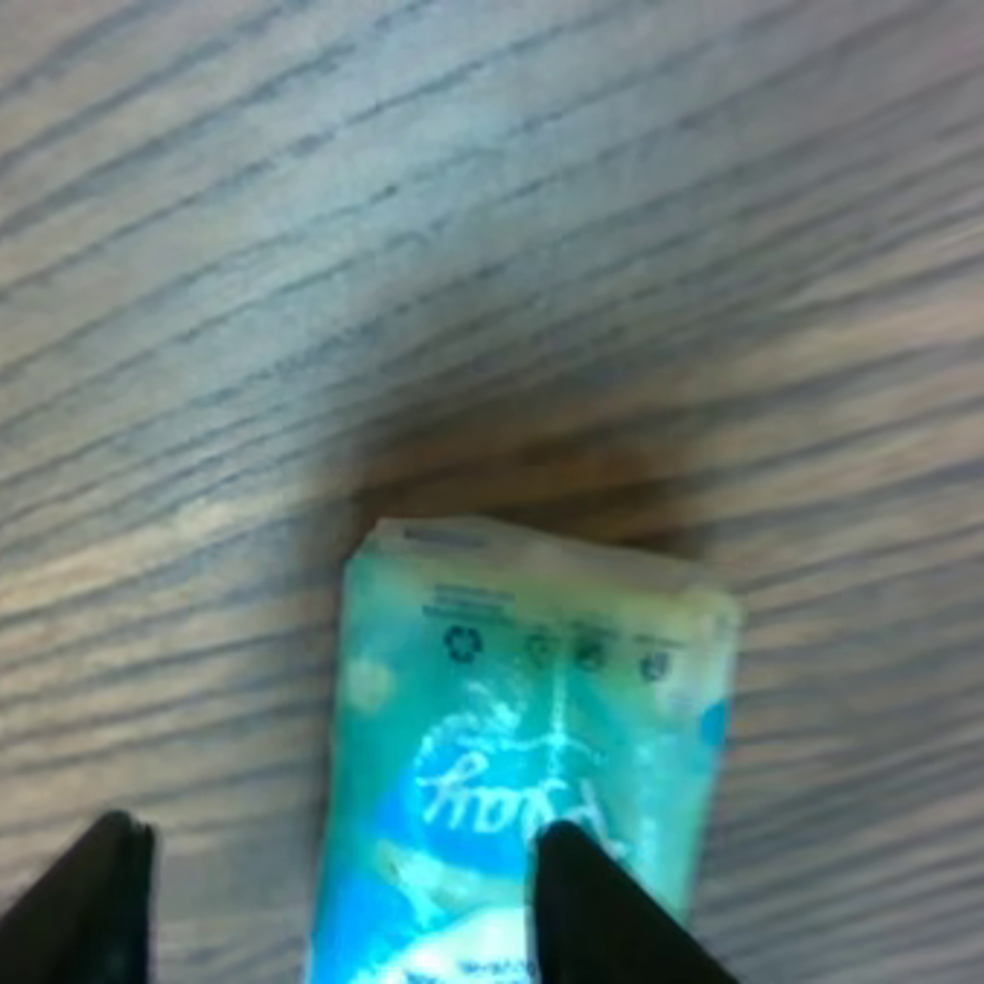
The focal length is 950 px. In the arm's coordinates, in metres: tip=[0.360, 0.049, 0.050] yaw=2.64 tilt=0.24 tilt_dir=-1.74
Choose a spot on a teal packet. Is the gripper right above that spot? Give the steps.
Teal packet: pixel (540, 644)
Going straight down, the gripper lands at: (381, 768)
Gap right in the image: about 0.019 m
Gap up in the image: about 0.016 m
Image right, in the arm's axes = (cos(yaw), sin(yaw)) = (cos(2.64), sin(2.64)) = (-0.877, 0.481)
Image up, in the arm's axes = (-sin(yaw), cos(yaw)) = (-0.481, -0.877)
Move = gap right * image right + gap up * image up = 0.019 * (-0.877, 0.481) + 0.016 * (-0.481, -0.877) = (-0.024, -0.005) m
Goal = tip + move = (0.360, 0.049) + (-0.024, -0.005) = (0.336, 0.044) m
Length of the move = sqrt((-0.024)^2 + (-0.005)^2) = 0.025 m
Lined up (within 0.02 m)? 0.025 >= 0.02, so no
